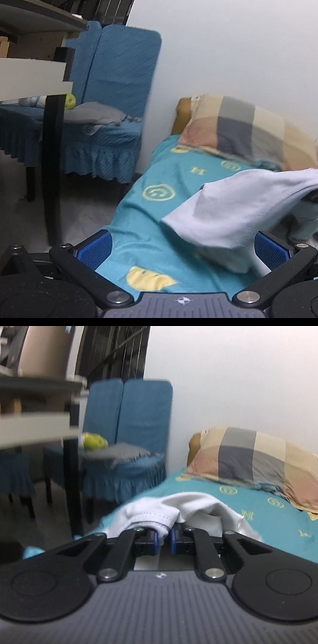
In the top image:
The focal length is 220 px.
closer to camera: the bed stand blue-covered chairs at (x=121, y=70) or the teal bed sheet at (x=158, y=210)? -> the teal bed sheet
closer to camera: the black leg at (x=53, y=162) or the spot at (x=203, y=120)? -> the black leg at (x=53, y=162)
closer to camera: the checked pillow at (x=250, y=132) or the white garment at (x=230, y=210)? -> the white garment
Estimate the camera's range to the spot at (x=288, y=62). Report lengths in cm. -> approx. 105.5 cm
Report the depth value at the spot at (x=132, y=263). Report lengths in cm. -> approx. 29.3 cm
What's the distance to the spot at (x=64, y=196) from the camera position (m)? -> approx. 1.073 m
